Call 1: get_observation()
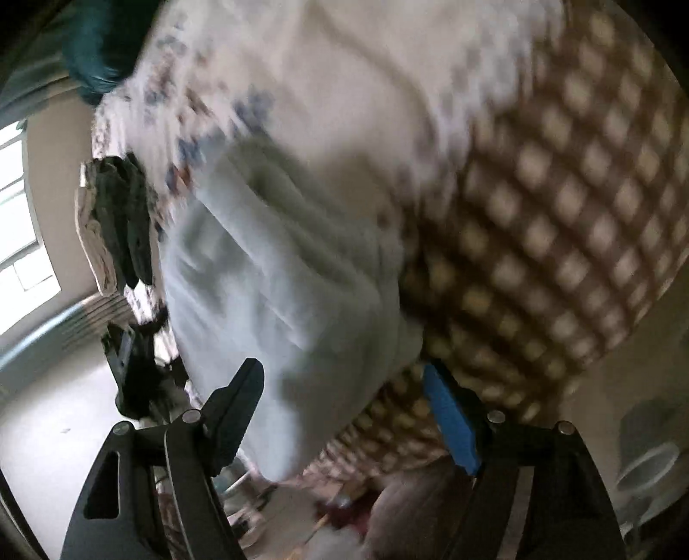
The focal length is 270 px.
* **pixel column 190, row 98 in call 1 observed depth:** 23.6 centimeters.
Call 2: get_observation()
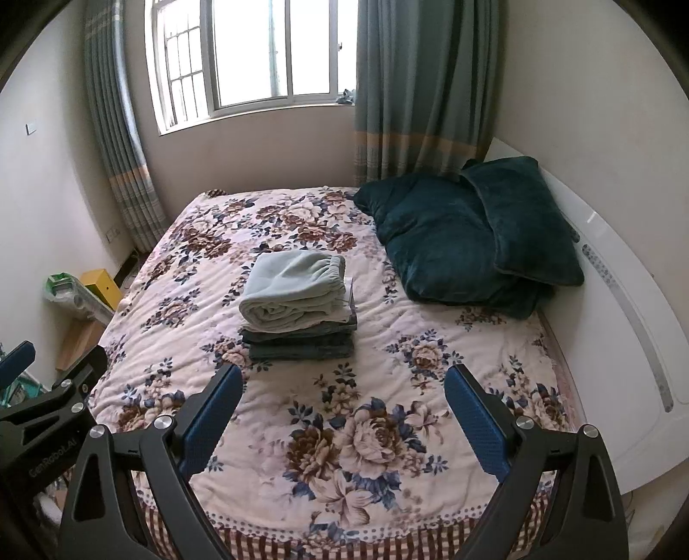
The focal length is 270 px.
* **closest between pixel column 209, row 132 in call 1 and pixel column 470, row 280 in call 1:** Pixel column 470, row 280 in call 1.
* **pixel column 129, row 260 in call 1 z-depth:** 46.2 centimeters.
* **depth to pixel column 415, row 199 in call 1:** 15.9 centimeters.
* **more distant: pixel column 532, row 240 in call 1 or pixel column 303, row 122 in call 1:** Pixel column 303, row 122 in call 1.
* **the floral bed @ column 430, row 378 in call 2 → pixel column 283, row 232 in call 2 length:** 87.7 centimeters.
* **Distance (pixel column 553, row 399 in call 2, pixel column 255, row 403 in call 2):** 92.9 centimeters.
